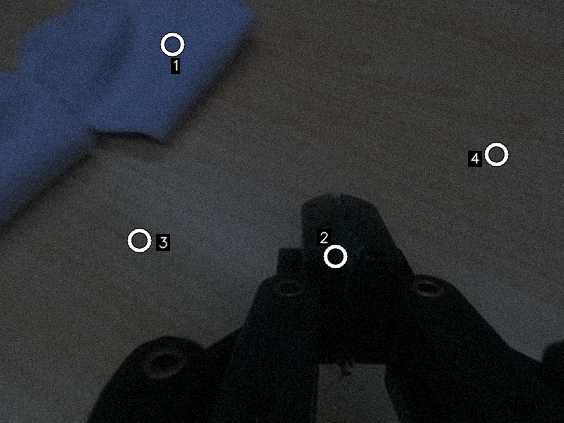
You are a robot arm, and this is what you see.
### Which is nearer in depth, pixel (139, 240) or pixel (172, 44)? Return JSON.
{"result": "pixel (139, 240)"}

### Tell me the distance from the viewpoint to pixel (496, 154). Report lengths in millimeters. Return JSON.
{"result_mm": 172}

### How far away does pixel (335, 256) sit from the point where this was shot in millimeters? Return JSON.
{"result_mm": 78}

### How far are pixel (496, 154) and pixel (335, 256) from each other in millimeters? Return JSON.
{"result_mm": 134}

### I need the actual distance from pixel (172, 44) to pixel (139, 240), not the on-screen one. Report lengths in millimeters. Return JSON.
{"result_mm": 95}

